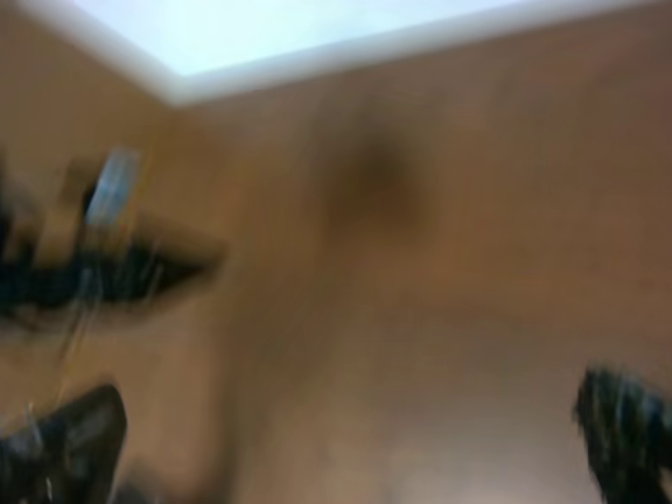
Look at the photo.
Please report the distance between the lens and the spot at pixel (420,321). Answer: Roughly 50.6 centimetres
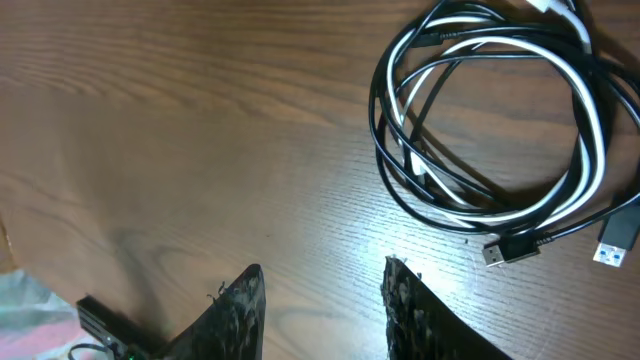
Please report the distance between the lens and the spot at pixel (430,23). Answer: Roughly 20.3 centimetres
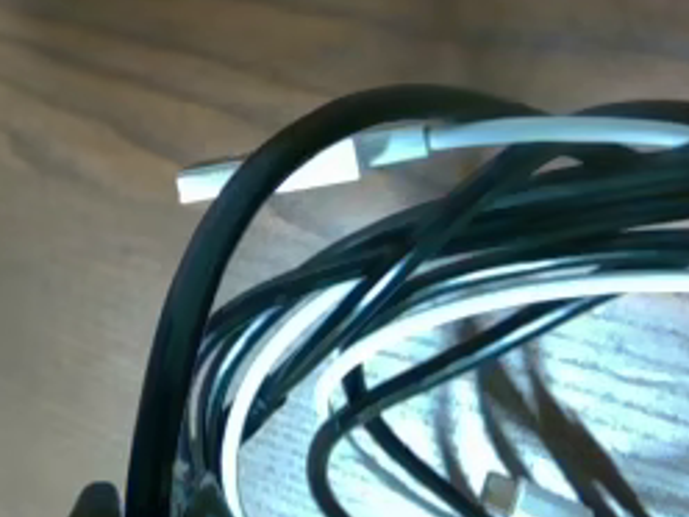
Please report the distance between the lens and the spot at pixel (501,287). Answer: Roughly 14.0 centimetres
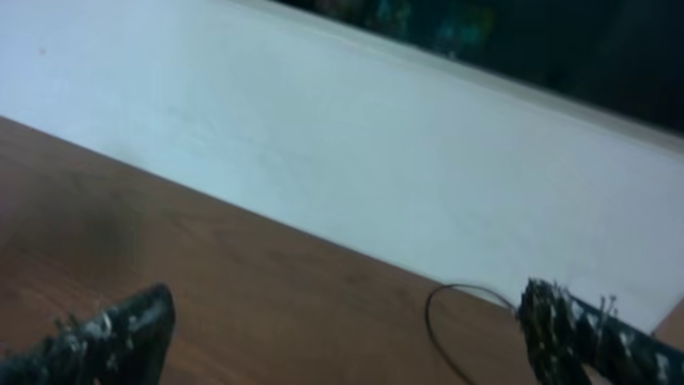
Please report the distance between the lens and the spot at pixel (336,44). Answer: Roughly 56.9 centimetres
